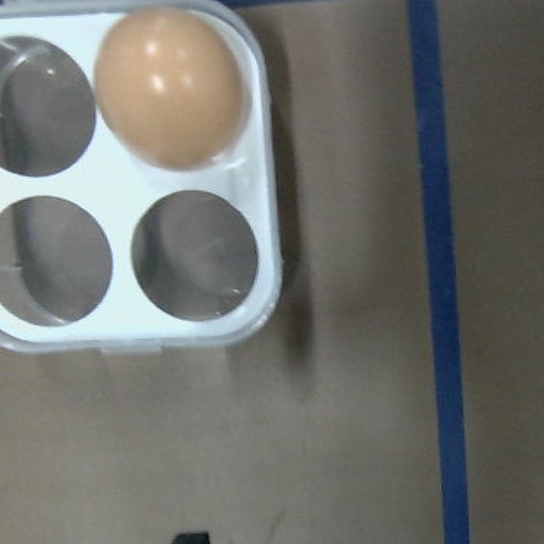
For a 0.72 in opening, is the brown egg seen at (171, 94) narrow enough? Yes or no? no
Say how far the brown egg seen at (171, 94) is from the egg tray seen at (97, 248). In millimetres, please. 78 mm
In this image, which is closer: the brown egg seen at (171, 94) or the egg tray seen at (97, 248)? the brown egg
